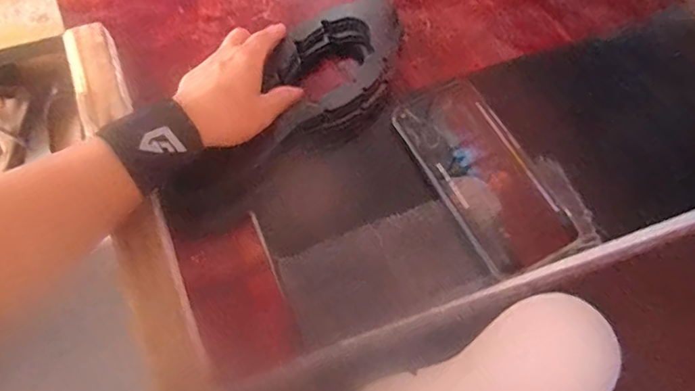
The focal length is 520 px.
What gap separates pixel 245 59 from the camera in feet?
1.285

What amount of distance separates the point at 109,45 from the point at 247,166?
176 mm

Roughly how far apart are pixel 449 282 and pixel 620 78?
244mm

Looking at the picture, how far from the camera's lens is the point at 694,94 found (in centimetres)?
43.9

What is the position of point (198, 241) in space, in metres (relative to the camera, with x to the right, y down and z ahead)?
(-0.111, 0.034, 0.391)

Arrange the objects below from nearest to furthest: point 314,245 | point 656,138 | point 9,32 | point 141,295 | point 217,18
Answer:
point 141,295 → point 314,245 → point 656,138 → point 217,18 → point 9,32

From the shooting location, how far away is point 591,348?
1.071 feet

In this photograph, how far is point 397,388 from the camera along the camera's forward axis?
313mm

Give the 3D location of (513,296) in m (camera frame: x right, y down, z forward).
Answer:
(0.107, 0.065, 0.338)

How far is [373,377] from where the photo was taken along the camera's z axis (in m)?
0.314

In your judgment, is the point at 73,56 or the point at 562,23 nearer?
the point at 73,56

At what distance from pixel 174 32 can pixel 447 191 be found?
0.284 meters

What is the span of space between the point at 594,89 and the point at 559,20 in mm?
96

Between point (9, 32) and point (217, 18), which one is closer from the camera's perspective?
point (217, 18)

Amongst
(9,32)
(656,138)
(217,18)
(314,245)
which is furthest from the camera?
(9,32)

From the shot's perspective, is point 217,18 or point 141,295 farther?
point 217,18

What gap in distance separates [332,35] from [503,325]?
280 millimetres

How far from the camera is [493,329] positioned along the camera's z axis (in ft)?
1.080

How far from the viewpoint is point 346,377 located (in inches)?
12.33

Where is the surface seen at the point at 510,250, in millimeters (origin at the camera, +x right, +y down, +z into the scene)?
(119, 40, 385)

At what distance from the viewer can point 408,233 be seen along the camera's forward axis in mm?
395

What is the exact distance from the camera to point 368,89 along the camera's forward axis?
1.418 feet

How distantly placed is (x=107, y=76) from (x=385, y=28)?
9.38 inches
